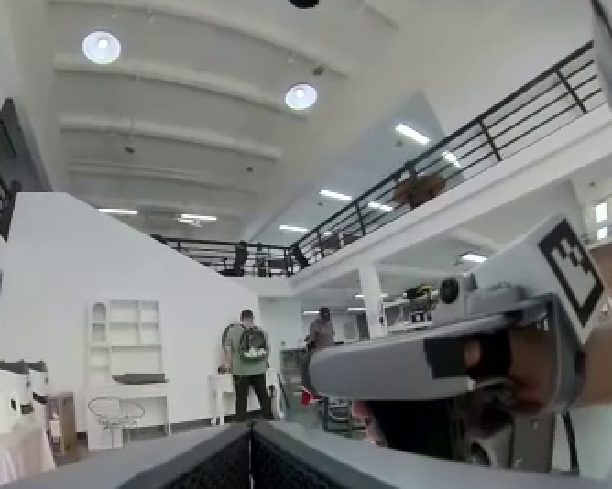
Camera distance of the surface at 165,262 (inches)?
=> 138.3 in
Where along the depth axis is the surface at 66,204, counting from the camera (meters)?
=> 3.025 m
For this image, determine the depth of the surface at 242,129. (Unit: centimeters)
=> 545.9 cm
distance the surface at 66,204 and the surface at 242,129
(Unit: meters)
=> 3.586 m
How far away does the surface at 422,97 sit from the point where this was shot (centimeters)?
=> 470.2 cm
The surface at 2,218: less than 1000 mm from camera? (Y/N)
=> N
